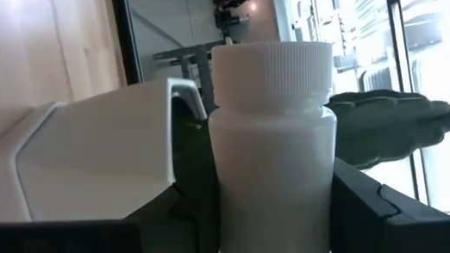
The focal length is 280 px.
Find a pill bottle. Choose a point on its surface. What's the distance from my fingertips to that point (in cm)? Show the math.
Where the fingertips would meet: pixel (275, 164), depth ≈ 10.9 cm
Pill bottle: pixel (272, 157), depth ≈ 7.1 cm
Forward = object depth - fingertip depth = 7.1 - 10.9 = -3.8 cm
Right of the fingertips ≈ -0.4 cm
Down from the fingertips ≈ -0.8 cm
Total distance = √(forward² + right² + down²) = √((-3.8)² + (-0.4)² + (-0.8)²) = 3.9 cm
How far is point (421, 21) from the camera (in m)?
2.83
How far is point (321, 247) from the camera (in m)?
0.08
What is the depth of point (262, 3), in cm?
442.1
